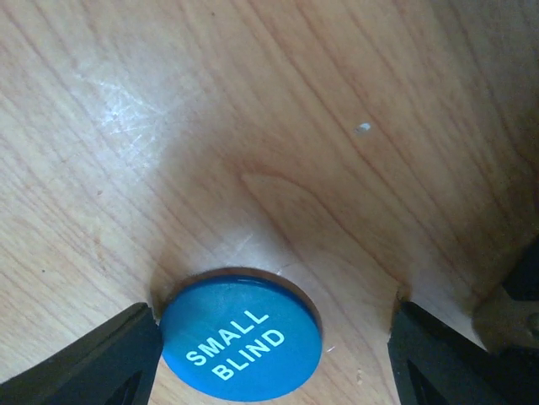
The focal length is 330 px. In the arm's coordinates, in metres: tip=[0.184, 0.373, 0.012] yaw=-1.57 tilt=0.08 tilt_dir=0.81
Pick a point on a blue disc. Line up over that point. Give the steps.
Blue disc: at (242, 337)
Spot straight below the gripper: (273, 319)
Error right in the image ≈ -0.009 m
Error up in the image ≈ -0.004 m
Image right, in the arm's axes = (cos(yaw), sin(yaw)) = (cos(-1.57), sin(-1.57)) = (0.001, -1.000)
Image up, in the arm's axes = (-sin(yaw), cos(yaw)) = (1.000, 0.001)
Move = error right · image right + error up · image up = -0.009 · (0.001, -1.000) + (-0.004) · (1.000, 0.001) = (-0.004, 0.009) m
Goal = tip + move = (0.184, 0.373) + (-0.004, 0.009) = (0.180, 0.382) m
Length of the move = √((-0.004)² + 0.009²) = 0.010 m
Lined up before moving (within 0.02 m)? 0.010 < 0.02, so yes
